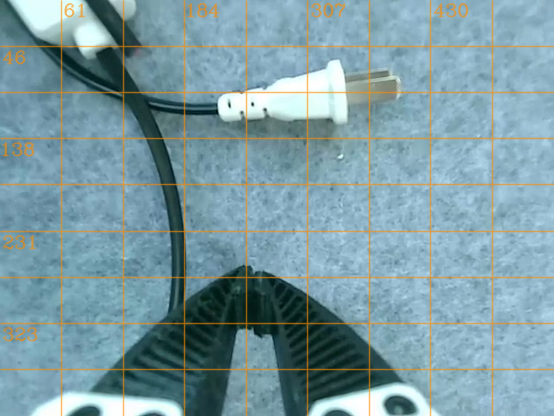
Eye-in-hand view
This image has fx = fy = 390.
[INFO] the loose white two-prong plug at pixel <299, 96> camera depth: 117 mm
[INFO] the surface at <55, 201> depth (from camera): 138 mm
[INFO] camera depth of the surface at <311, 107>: 116 mm
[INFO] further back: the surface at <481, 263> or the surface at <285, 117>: the surface at <481, 263>
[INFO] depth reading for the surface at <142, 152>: 136 mm
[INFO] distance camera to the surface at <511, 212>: 141 mm
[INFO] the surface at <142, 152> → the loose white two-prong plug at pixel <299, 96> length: 59 mm
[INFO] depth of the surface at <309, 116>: 118 mm
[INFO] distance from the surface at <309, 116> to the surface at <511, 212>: 83 mm
